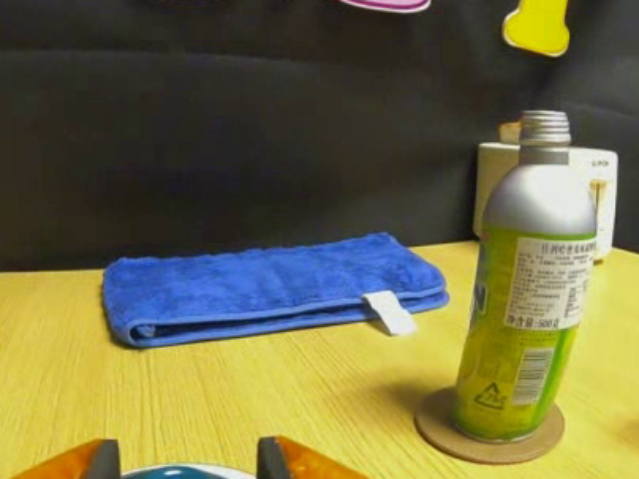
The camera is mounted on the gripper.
Question: Please tell me the depth of the folded blue towel at (269, 286) as seen from the camera. [mm] Digits only.
Answer: 434

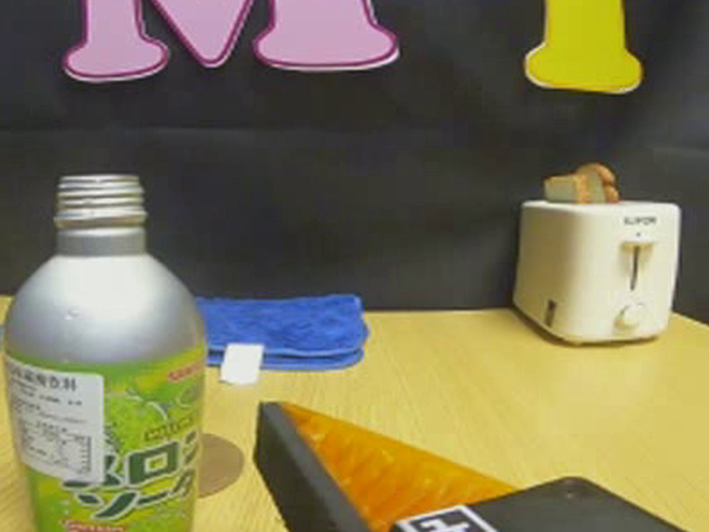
Question: Please tell me the depth of the spot at pixel (388, 54) as seen from the camera. [mm] Digits only.
Answer: 593

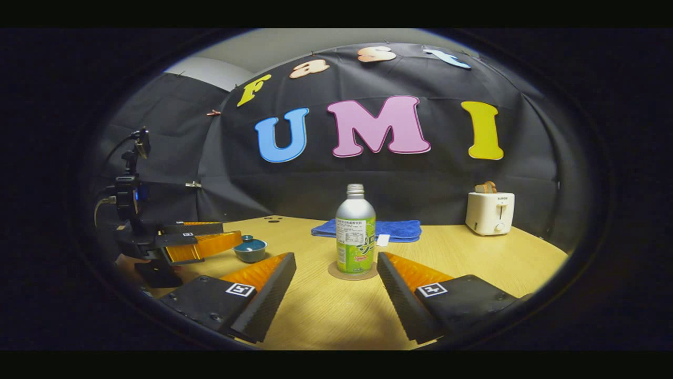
Question: Please tell me the depth of the spot at pixel (363, 232) as seen from the camera. [mm] Digits only.
Answer: 252

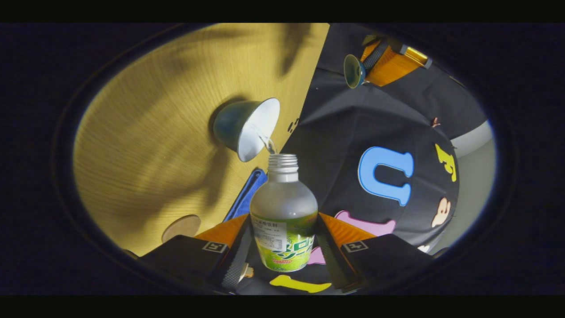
Question: Please tell me the depth of the spot at pixel (294, 238) as seen from the camera. [mm] Digits only.
Answer: 102

